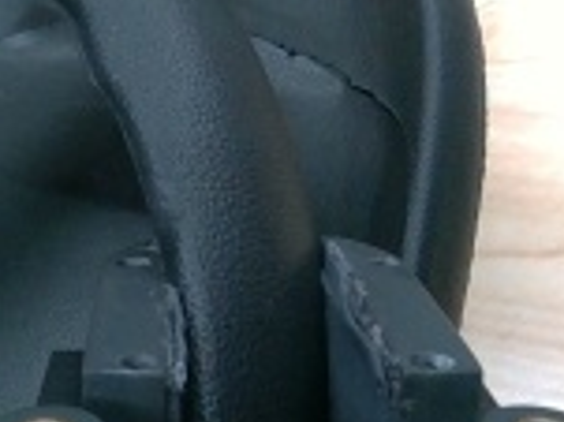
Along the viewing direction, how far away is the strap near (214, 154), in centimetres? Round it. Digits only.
9
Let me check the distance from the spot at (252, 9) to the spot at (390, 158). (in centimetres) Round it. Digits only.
5
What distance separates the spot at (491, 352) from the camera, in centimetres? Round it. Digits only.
20
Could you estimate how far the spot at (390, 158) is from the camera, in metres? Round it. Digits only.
0.14
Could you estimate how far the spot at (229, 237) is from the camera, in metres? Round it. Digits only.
0.09
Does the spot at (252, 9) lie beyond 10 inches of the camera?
no
